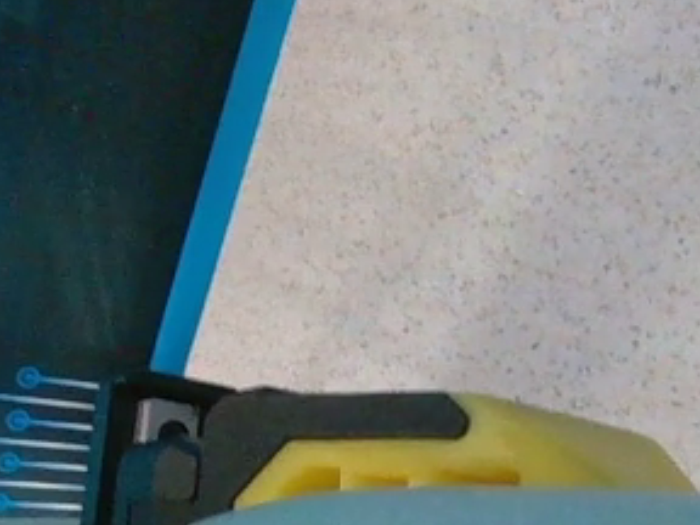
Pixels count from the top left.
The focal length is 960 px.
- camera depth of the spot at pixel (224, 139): 739 mm
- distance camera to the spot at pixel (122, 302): 752 mm
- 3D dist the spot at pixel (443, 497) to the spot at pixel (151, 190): 682 mm
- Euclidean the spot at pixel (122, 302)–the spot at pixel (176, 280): 46 mm
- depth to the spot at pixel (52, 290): 718 mm
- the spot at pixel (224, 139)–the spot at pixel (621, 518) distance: 689 mm
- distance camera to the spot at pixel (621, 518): 68 mm
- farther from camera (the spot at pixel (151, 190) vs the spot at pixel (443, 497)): the spot at pixel (151, 190)
